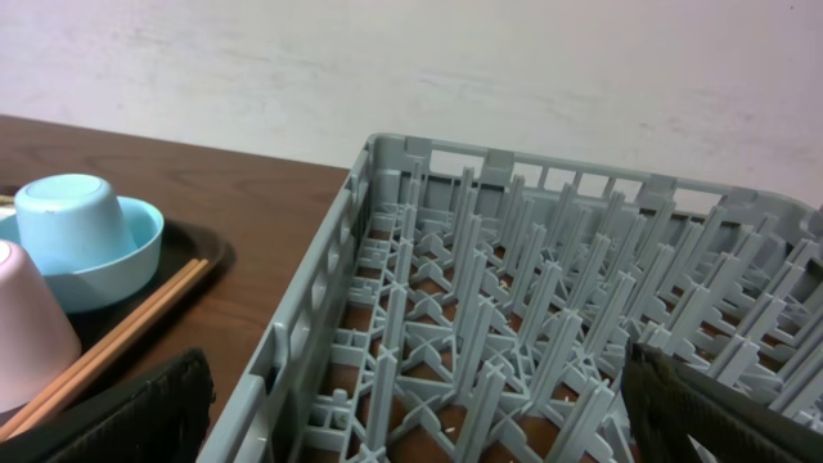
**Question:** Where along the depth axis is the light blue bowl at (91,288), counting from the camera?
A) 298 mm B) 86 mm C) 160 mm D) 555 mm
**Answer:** A

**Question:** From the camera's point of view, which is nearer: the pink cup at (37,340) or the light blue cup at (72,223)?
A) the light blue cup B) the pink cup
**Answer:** B

